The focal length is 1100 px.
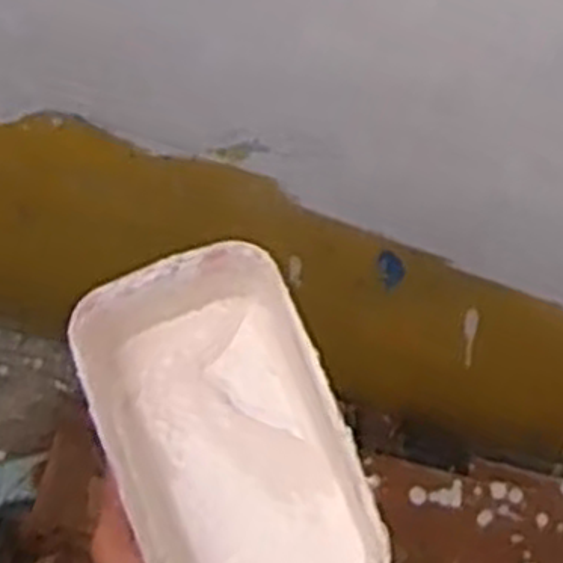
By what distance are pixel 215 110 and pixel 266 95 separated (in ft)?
0.21

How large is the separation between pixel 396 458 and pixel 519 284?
579mm

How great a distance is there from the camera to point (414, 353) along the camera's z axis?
121.7 cm

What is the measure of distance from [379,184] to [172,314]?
339 millimetres

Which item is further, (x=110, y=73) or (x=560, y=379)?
(x=560, y=379)

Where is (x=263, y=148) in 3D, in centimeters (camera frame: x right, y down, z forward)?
(-1.4, -10.7, 88.5)

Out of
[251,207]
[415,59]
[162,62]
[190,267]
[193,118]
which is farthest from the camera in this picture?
[251,207]

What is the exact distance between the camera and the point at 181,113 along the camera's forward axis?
0.85 meters

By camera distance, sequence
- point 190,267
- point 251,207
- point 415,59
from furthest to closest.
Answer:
point 251,207
point 415,59
point 190,267

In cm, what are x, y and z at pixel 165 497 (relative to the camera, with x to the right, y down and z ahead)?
(-6.0, 11.1, 56.8)

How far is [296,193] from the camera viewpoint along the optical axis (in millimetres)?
919

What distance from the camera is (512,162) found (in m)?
0.83

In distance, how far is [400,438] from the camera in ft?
5.03

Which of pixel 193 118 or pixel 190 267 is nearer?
pixel 190 267

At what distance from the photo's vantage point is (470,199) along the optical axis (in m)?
0.90

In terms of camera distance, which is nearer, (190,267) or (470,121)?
(190,267)

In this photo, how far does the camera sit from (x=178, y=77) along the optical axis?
2.602ft

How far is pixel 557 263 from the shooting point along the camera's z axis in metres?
0.96

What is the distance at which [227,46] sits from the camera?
720 mm

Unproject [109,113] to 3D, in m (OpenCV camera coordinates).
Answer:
(-0.136, -0.133, 0.873)

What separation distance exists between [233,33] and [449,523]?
97.2 centimetres

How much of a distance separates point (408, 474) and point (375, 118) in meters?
0.82

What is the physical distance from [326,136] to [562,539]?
907mm
